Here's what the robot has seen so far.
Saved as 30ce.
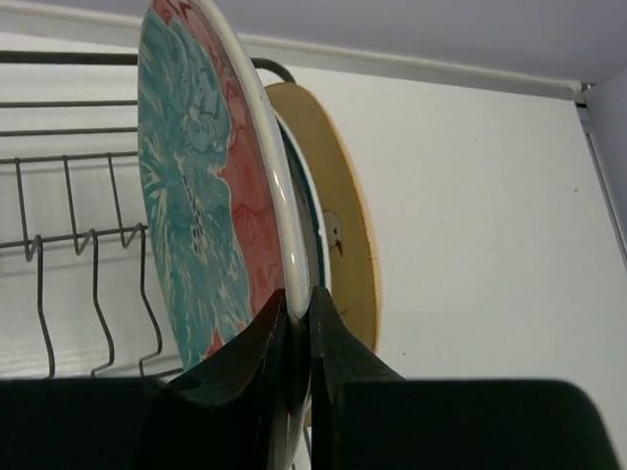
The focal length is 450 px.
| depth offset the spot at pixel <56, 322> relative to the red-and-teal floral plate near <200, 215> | 97 millimetres. |
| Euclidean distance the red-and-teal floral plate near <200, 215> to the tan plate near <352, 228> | 76 millimetres. |
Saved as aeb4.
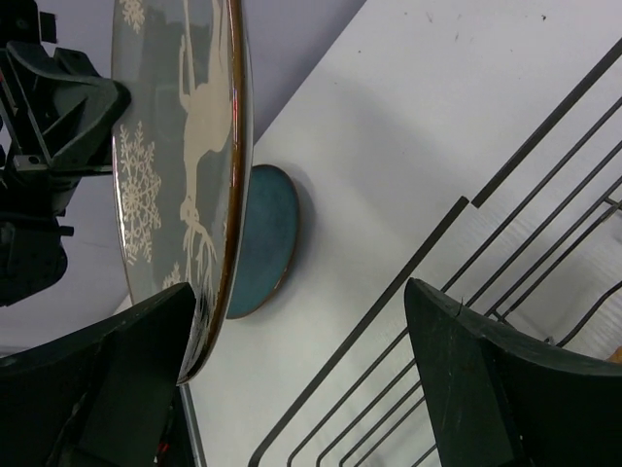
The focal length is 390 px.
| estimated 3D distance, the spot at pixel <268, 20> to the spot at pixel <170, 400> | 526 millimetres. |
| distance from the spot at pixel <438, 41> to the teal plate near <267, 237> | 306 millimetres. |
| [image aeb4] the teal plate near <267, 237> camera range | 507 millimetres. |
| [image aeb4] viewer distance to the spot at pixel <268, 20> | 517 millimetres. |
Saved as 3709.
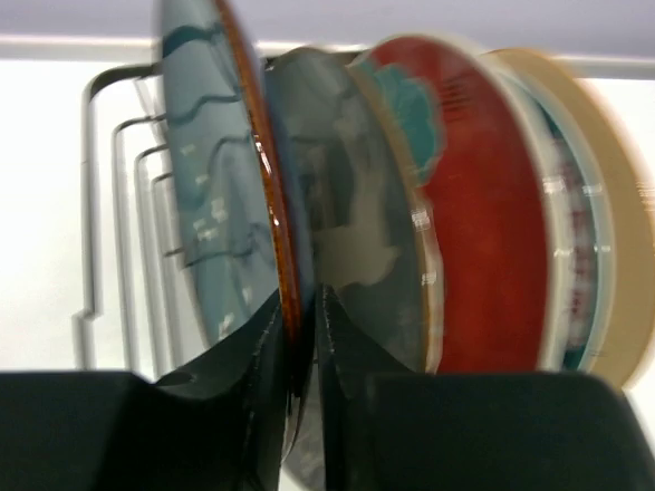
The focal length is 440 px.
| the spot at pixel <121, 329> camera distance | 302 millimetres. |
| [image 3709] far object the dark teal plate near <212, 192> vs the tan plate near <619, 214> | The dark teal plate. |
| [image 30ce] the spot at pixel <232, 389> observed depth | 70 millimetres. |
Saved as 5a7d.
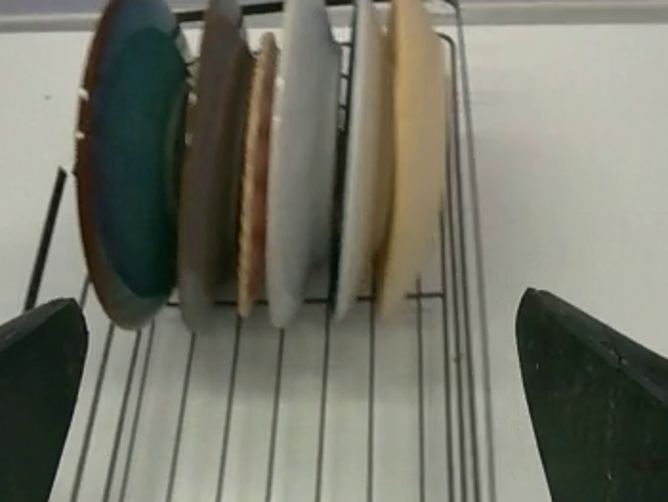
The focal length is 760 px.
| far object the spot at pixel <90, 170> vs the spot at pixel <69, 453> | The spot at pixel <69, 453>. |
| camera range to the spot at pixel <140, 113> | 390 millimetres. |
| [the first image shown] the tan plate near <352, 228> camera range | 190 millimetres. |
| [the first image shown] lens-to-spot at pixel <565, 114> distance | 595 millimetres. |
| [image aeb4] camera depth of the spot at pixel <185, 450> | 502 millimetres. |
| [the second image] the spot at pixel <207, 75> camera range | 135 millimetres. |
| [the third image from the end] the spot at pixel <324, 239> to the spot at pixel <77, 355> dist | 379 millimetres. |
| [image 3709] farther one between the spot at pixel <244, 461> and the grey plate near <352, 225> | The grey plate near <352, 225>. |
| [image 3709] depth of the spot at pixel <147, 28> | 401 millimetres. |
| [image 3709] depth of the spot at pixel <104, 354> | 294 millimetres. |
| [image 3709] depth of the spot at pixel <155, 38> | 406 millimetres. |
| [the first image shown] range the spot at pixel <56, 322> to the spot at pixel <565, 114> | 634 millimetres. |
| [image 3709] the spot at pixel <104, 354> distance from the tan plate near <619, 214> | 302 millimetres. |
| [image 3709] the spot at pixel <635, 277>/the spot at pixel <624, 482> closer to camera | The spot at pixel <624, 482>. |
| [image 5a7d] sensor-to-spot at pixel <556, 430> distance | 129 millimetres. |
